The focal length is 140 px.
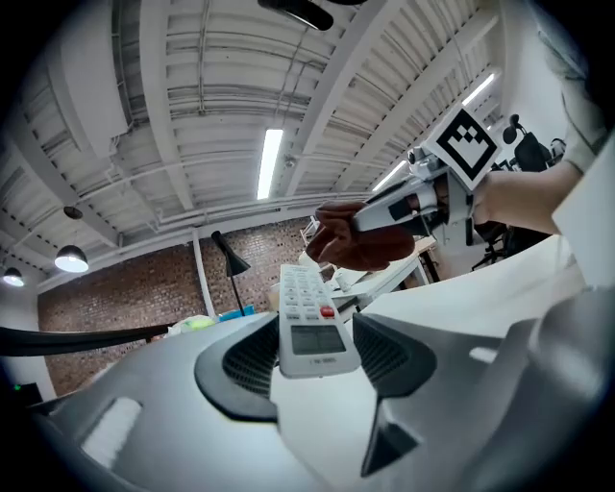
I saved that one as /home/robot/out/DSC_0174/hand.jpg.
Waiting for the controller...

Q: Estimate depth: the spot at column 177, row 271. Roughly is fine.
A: 2.0 m
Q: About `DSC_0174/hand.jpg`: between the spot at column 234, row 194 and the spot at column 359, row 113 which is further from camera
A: the spot at column 234, row 194
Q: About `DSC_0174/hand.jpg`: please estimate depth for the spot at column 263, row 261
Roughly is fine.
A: 2.7 m
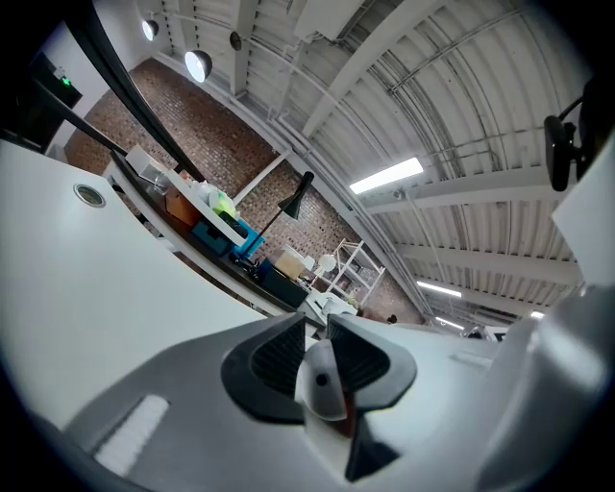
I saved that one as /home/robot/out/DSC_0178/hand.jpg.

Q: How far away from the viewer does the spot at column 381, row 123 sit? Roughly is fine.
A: 1.5 m
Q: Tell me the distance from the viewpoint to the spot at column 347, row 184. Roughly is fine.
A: 2.7 m
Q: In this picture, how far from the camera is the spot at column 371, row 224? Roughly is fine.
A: 3.1 m
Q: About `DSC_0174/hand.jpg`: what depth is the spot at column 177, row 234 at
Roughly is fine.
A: 2.1 m
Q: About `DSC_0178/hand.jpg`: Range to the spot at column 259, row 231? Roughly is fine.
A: 2.6 m
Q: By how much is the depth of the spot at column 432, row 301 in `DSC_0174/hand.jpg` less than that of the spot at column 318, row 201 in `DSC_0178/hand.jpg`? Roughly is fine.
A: 2.7 m
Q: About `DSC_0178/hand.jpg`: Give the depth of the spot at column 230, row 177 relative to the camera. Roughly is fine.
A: 2.3 m
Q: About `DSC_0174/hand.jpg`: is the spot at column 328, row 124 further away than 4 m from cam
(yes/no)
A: no
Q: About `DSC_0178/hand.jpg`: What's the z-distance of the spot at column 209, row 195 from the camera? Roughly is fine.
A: 0.5 m
